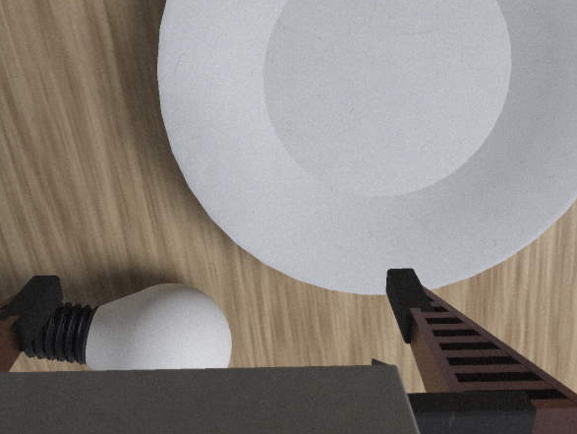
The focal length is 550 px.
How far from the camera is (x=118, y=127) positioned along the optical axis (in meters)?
0.232

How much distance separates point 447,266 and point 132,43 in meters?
0.159

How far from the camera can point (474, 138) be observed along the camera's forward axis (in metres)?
0.231

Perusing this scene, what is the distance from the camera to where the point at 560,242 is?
0.835ft

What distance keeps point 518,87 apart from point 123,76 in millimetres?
160

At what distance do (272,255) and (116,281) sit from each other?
3.21 inches

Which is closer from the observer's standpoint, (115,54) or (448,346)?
(448,346)

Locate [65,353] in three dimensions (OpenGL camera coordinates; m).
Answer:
(-0.093, -0.057, -0.227)

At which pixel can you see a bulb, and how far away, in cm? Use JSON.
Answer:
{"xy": [139, 332], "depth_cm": 21.7}

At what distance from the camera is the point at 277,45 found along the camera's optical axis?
216 mm

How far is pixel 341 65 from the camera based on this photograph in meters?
0.219

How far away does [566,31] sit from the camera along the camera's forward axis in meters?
0.207

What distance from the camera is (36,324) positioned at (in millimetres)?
142

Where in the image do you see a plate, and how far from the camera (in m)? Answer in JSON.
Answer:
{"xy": [393, 103], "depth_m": 0.225}

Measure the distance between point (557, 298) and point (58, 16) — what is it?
254 millimetres

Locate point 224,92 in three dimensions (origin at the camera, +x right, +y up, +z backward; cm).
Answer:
(-2.5, 4.9, -21.6)

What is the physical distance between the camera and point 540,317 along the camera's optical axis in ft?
0.885

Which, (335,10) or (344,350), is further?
(344,350)
